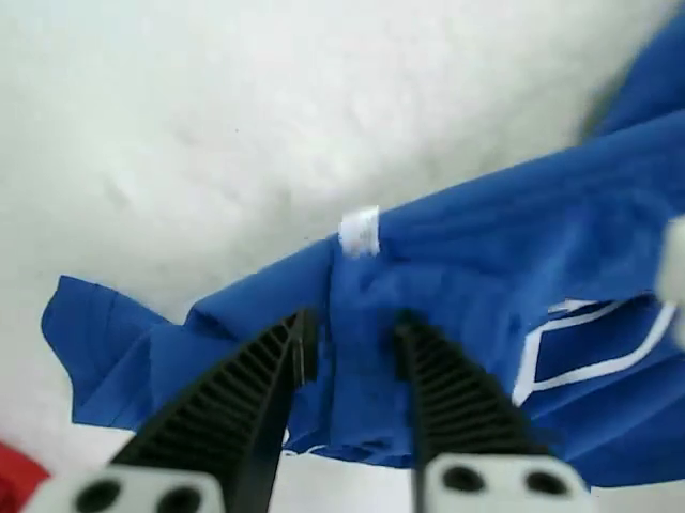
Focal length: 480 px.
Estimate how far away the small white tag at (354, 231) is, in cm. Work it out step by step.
Actual size ≈ 1.1 cm
Endpoints: (339, 231), (378, 231)
Apparent size = 378 - 339 = 39 px
Depth = focal length · actual size / apparent size = 480 · 1.1 / 39 = 13.5 cm
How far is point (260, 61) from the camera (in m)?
0.155
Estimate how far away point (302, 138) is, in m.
0.161
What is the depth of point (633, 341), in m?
0.163
